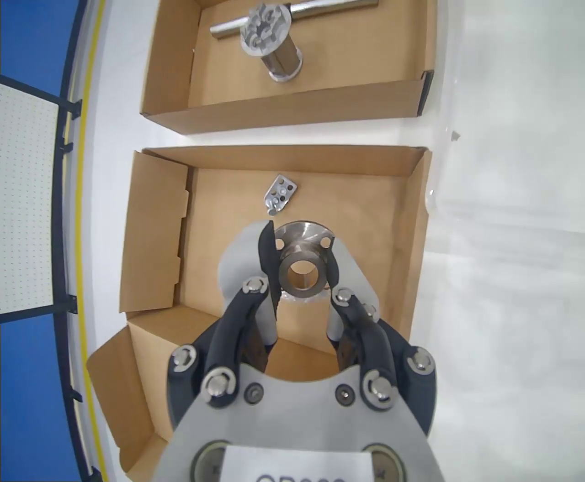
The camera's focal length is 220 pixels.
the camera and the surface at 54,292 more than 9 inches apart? yes
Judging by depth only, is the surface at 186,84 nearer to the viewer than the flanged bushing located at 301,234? no
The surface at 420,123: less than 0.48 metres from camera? yes
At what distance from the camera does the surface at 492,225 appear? 188 millimetres
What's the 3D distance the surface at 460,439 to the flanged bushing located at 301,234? 271 millimetres
